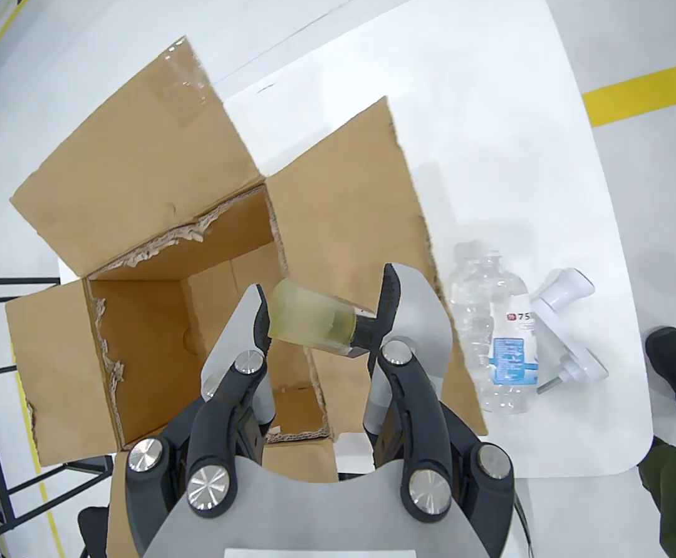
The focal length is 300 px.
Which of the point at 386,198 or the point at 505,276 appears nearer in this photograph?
the point at 386,198

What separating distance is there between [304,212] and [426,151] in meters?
0.207

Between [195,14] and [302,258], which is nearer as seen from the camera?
[302,258]

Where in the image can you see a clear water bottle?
(493, 331)

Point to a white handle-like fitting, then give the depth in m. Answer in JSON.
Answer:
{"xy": [586, 364], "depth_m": 0.281}

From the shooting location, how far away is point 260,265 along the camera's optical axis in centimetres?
45.7

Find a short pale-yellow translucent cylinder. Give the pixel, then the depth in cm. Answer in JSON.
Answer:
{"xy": [307, 324], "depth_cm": 12.0}

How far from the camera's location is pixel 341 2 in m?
1.079

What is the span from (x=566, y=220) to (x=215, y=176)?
1.177 ft

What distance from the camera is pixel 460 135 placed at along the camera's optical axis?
0.354 metres

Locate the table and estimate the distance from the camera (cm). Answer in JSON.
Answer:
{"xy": [512, 87], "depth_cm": 33.3}

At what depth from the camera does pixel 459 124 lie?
355mm

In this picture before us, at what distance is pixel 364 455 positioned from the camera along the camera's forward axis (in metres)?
0.401

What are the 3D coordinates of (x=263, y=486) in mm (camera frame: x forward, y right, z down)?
(59, -16, 43)

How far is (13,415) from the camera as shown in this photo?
195.3 cm

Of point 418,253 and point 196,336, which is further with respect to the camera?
point 196,336

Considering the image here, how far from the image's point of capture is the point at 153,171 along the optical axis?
0.273 m

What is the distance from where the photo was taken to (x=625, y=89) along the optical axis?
73.4cm

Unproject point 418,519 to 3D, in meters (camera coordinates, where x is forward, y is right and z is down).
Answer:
(0.055, 0.015, 0.046)

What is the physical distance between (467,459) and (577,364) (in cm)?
30.9

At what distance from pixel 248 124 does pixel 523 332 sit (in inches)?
18.48
